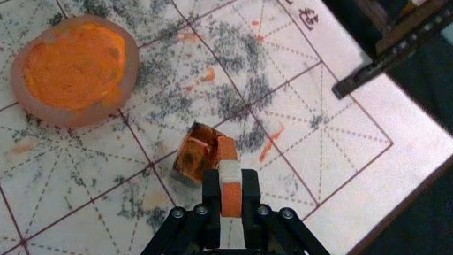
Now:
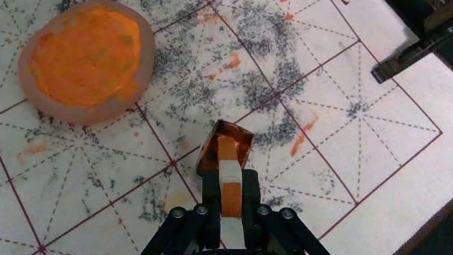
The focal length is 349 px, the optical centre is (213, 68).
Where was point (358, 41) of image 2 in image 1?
[321, 61]
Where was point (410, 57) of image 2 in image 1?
[363, 76]
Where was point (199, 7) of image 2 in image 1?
[179, 27]
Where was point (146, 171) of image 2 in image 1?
[126, 171]
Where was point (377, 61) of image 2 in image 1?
[337, 80]
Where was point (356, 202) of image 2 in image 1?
[317, 203]
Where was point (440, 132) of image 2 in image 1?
[391, 142]
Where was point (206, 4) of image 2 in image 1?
[186, 25]
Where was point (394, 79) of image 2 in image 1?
[351, 95]
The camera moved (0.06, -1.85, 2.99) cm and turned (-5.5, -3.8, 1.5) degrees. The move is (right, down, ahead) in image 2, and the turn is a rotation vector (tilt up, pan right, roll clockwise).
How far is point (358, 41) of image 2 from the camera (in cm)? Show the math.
In image 1: (321, 61)
Lens distortion: small
Corrected for the turn = (321, 61) rotated by (5.5, 3.8, -1.5) degrees = (347, 24)
Shift in y = 24 - 41 = -17 px
Pixels from centre = 24 - 68 = -44 px
Depth = (focal length · move down - pixels from centre · move ahead) / shift = (349 · (-1.85) - (-44) · 2.99) / (-17) = (-645.65 - (-131.56)) / (-17) = -514.09 / (-17) = 30.2 cm
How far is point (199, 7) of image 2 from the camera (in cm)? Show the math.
In image 1: (179, 27)
Lens distortion: small
Corrected for the turn = (179, 27) rotated by (5.5, 3.8, -1.5) degrees = (200, -7)
Shift in y = -7 - 7 = -14 px
Pixels from centre = -7 - 68 = -75 px
Depth = (focal length · move down - pixels from centre · move ahead) / shift = (349 · (-1.85) - (-75) · 2.99) / (-14) = (-645.65 - (-224.25)) / (-14) = -421.4 / (-14) = 30.1 cm
